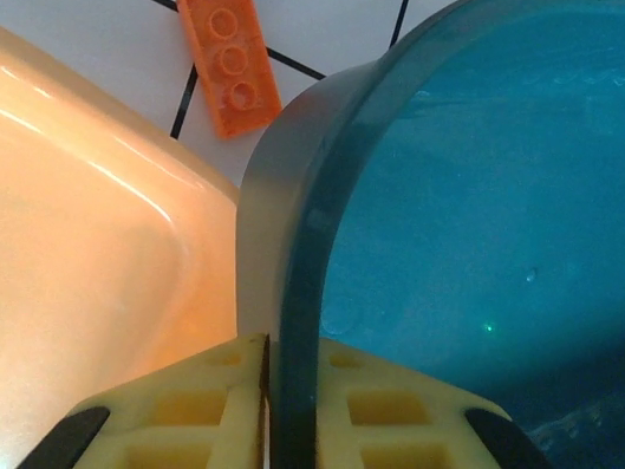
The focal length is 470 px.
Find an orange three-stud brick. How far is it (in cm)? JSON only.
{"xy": [233, 57], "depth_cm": 20.7}
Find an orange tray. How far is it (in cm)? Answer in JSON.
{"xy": [44, 258], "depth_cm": 18.7}
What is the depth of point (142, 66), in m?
0.20
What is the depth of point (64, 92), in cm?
18.4
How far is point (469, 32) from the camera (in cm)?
7.4
